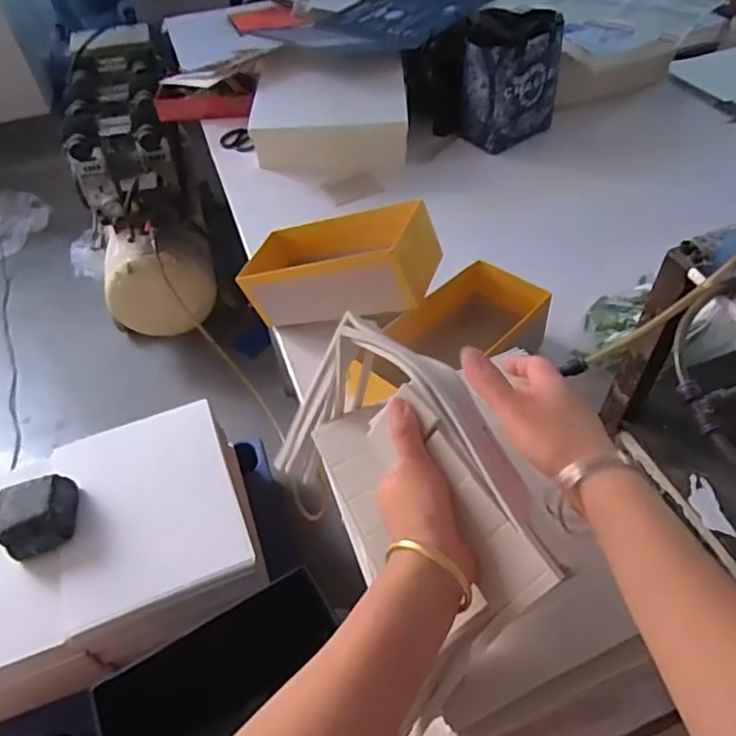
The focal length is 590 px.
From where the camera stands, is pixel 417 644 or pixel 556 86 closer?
pixel 417 644

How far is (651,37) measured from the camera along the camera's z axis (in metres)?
1.32

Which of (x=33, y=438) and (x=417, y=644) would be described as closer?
(x=417, y=644)

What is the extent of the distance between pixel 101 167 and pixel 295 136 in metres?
0.68

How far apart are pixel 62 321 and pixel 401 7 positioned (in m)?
1.56

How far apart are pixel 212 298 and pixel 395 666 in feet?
5.54

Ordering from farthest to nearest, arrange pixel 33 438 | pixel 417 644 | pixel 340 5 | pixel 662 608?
pixel 33 438
pixel 340 5
pixel 417 644
pixel 662 608

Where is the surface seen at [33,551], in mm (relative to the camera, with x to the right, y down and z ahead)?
(-649, 355, 1142)

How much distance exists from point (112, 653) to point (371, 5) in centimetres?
171.3

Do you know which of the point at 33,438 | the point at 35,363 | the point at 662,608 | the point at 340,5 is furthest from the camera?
the point at 35,363

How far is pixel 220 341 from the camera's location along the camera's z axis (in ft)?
6.17

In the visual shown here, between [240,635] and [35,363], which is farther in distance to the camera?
[35,363]

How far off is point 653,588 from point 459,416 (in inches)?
6.34

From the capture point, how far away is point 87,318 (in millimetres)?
2157

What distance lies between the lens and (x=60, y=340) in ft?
6.96

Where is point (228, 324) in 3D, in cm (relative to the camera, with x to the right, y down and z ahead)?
(-45.5, -14.3, 192.0)

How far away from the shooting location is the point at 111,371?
2.08m

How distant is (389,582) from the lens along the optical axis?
36.5 cm

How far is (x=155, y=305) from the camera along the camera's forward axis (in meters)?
1.80

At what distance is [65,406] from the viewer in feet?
6.60

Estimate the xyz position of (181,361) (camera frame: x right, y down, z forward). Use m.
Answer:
(-0.675, -0.023, 2.126)

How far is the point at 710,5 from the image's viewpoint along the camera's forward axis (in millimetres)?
1392

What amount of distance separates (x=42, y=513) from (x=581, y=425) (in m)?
1.12
